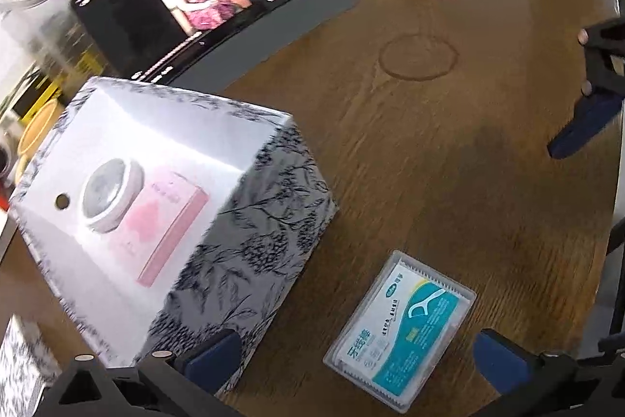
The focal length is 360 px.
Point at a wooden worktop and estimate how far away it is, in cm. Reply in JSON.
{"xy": [444, 156], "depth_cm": 26.0}
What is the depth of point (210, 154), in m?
0.29
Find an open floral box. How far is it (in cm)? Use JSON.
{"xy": [244, 247], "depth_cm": 17.6}
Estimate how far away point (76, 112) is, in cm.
26.3
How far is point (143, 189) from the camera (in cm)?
28.8
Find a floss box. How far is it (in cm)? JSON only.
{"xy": [398, 330], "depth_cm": 19.4}
